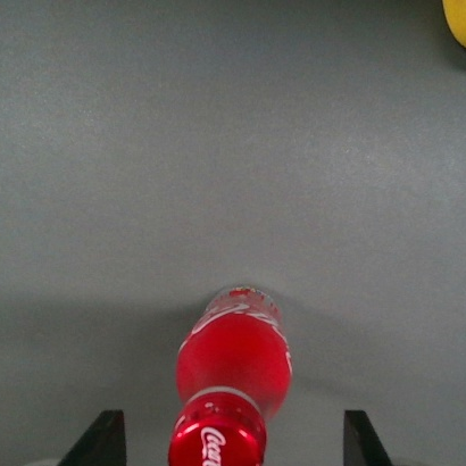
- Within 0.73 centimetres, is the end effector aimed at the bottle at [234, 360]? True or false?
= false
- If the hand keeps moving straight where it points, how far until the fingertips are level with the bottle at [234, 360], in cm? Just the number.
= 1.5
